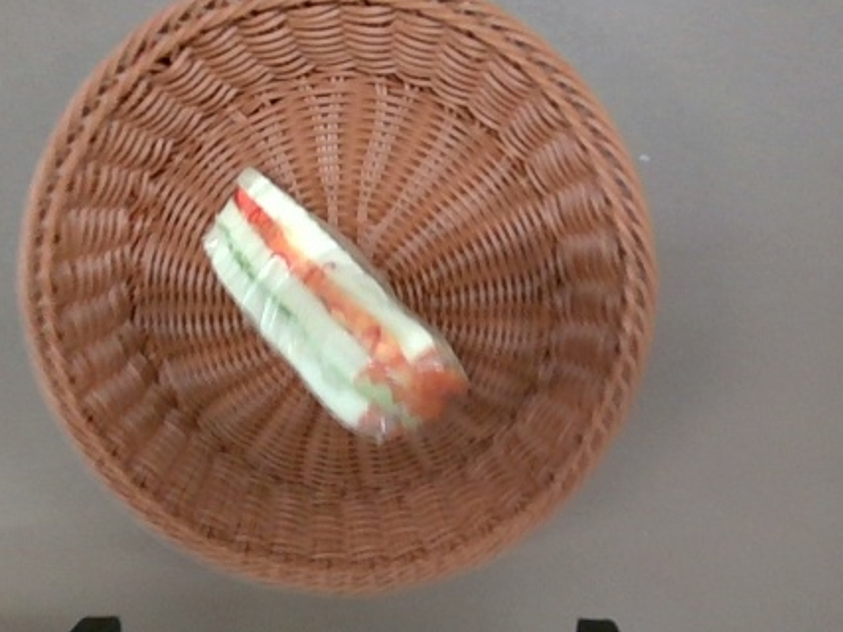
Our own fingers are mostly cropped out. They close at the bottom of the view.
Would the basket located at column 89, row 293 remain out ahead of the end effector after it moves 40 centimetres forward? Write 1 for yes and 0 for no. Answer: 0
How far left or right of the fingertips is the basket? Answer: 14 centimetres to the left
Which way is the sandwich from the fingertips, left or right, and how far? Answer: 2 centimetres to the left
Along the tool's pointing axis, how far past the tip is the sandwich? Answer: approx. 16 centimetres
